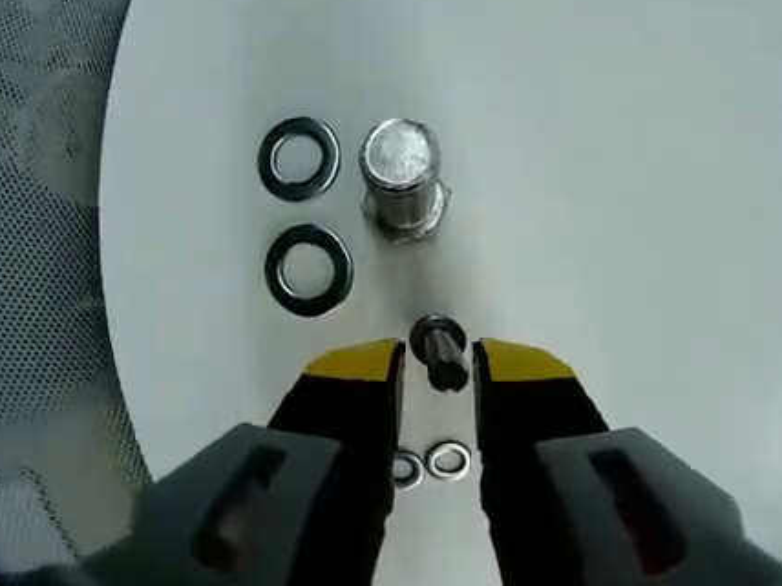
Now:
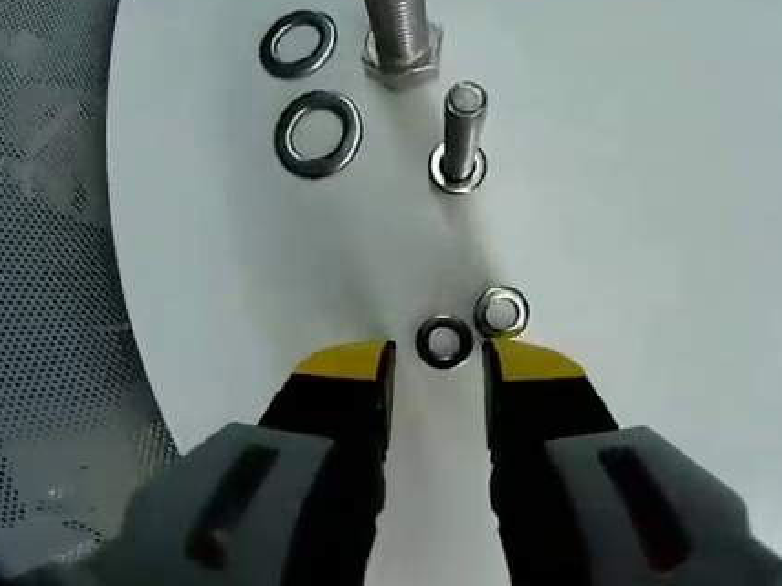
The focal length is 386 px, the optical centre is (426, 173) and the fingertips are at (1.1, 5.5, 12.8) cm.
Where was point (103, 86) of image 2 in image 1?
[107, 72]
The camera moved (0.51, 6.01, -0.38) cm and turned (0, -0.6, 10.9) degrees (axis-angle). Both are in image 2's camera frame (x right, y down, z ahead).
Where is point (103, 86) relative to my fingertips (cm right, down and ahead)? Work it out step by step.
Same point in image 1: (107, 72)
Lens distortion: too large to triangulate
Depth: about 18.4 cm
Right of the camera: about -21.5 cm
Down from the camera: about -5.8 cm
Offset = (right, down, depth) - fingertips = (-21.5, -5.8, 18.4) - (1.1, 5.5, 12.8) = (-22.6, -11.3, 5.6) cm
If I closed now, would that point be between the fingertips? no
